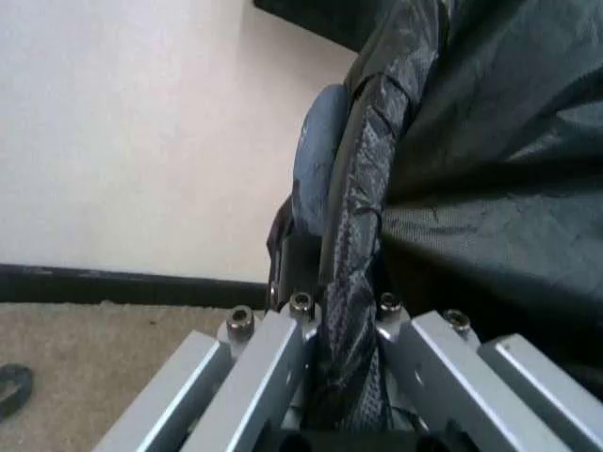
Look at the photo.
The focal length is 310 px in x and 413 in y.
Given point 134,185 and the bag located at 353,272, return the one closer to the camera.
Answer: bag located at 353,272
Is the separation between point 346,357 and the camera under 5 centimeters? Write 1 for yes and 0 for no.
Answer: 0
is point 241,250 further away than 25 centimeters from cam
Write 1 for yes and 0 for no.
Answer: 1
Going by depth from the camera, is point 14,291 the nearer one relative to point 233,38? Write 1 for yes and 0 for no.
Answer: 0
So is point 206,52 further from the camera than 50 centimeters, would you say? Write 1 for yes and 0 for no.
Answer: 0
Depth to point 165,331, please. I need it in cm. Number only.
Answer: 51.5
